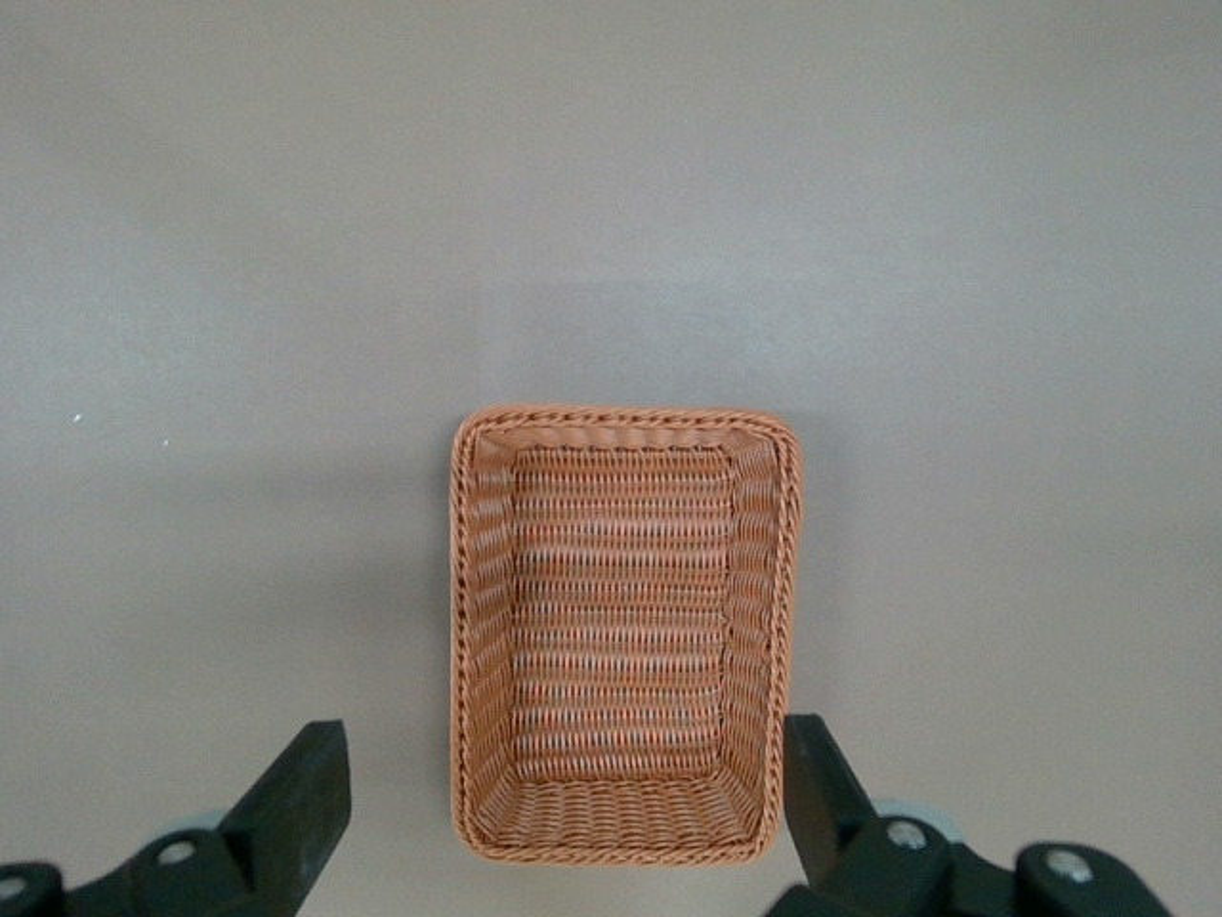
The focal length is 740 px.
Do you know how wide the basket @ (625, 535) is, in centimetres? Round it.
approximately 24 cm
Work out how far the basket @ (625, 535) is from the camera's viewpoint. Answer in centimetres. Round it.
approximately 58 cm
